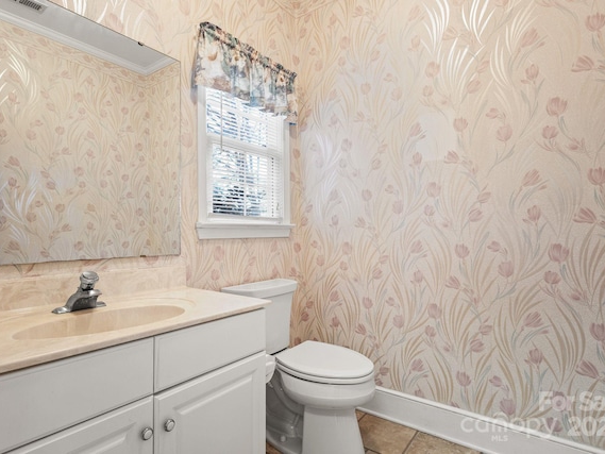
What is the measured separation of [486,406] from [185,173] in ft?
6.16

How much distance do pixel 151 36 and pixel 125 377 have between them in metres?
1.42

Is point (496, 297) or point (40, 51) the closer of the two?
point (40, 51)

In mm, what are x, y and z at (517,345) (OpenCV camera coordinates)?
(1017, 558, 1520)

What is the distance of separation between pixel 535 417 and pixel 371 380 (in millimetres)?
781

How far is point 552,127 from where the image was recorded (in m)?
1.45

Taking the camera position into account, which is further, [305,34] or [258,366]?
[305,34]

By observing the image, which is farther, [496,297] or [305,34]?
[305,34]

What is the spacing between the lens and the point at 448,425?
1.67 metres

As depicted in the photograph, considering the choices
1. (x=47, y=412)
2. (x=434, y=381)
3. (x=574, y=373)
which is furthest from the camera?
(x=434, y=381)

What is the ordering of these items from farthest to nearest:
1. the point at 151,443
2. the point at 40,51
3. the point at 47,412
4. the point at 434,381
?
the point at 434,381, the point at 40,51, the point at 151,443, the point at 47,412

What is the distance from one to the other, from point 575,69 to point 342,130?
3.78ft

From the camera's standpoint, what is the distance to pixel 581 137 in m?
1.39

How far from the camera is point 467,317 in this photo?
164cm

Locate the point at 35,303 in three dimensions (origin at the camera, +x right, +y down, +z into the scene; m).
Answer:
(-0.91, 0.26, 1.13)

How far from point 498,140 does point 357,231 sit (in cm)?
87

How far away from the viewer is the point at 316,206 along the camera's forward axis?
2.18 m

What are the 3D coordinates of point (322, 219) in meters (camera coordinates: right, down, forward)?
(0.14, -0.05, 2.16)

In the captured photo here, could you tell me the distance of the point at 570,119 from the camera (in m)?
1.41

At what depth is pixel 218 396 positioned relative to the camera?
43.0 inches

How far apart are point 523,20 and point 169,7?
5.44ft

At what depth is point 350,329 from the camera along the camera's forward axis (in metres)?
2.03

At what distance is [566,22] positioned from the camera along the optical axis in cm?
142
